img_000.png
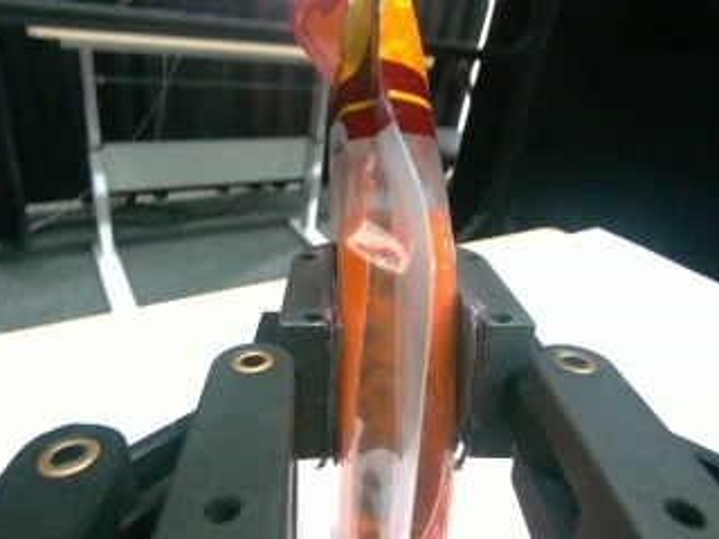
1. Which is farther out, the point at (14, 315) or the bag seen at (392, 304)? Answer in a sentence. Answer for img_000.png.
Out of the point at (14, 315) and the bag seen at (392, 304), the one further from the camera is the point at (14, 315).
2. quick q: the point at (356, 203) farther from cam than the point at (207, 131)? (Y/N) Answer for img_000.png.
N
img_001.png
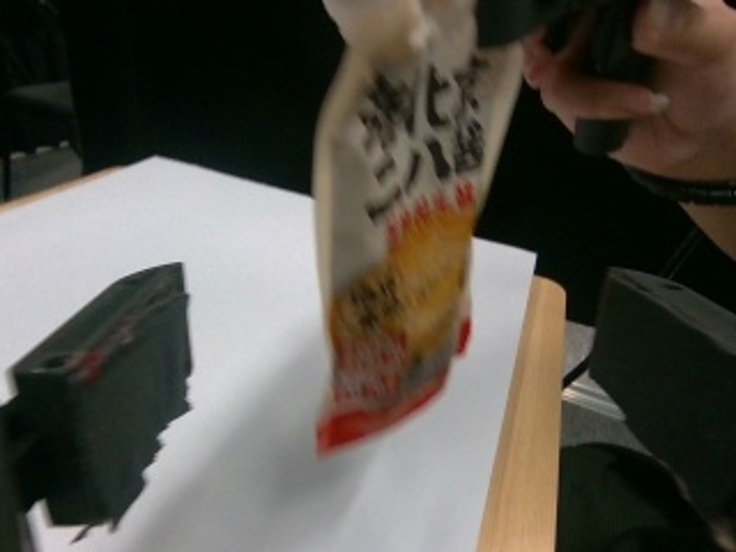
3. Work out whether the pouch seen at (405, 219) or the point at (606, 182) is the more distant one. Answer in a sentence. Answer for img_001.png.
Given the pouch seen at (405, 219) and the point at (606, 182), the farther one from the lens is the point at (606, 182).
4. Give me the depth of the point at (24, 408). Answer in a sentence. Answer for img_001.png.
The camera sees the point at (24, 408) at a depth of 63 millimeters.
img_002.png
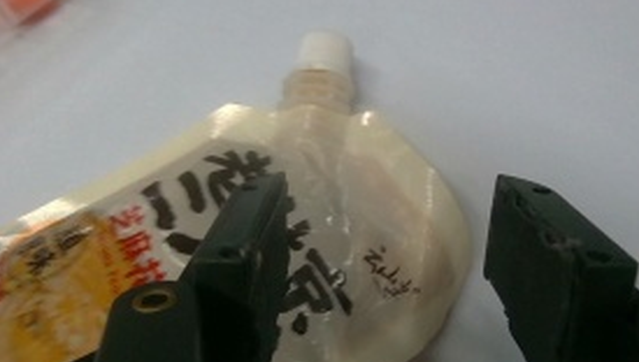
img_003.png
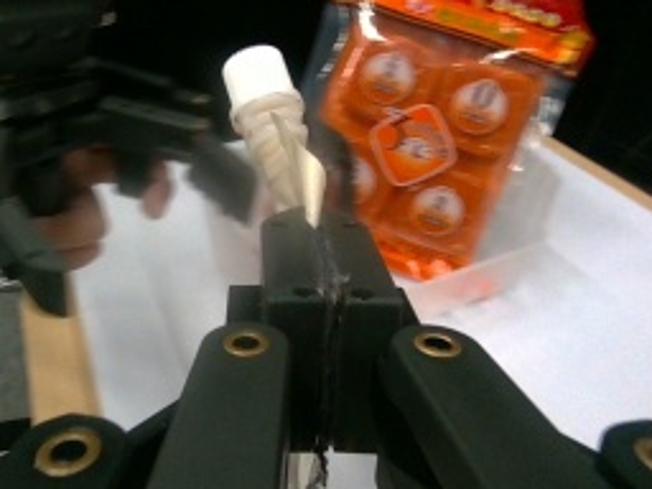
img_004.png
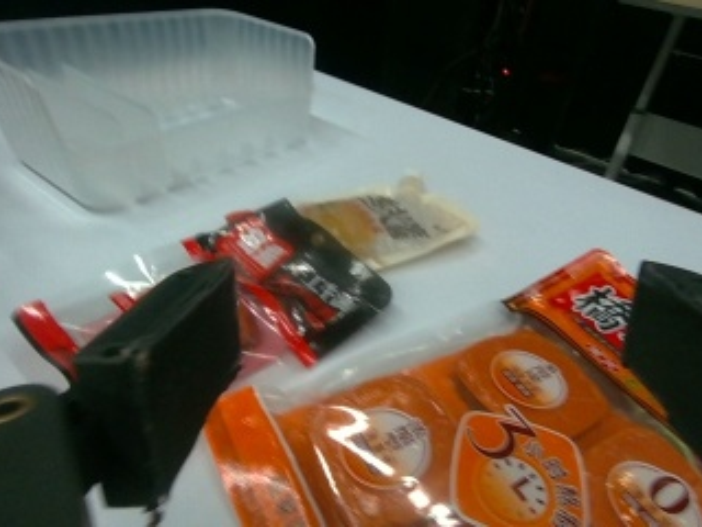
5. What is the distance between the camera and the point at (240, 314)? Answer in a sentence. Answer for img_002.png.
In camera coordinates, the point at (240, 314) has a depth of 73 millimeters.
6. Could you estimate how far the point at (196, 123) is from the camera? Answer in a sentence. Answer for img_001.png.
Looking through the camera, the point at (196, 123) is about 1392 millimeters away.
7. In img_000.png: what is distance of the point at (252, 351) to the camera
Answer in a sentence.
The z-distance from the camera to the point at (252, 351) is 74 millimeters.
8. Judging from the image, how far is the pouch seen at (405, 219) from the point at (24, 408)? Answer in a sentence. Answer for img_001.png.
In the real scene, the pouch seen at (405, 219) and the point at (24, 408) are separated by 105 millimeters, point to point.
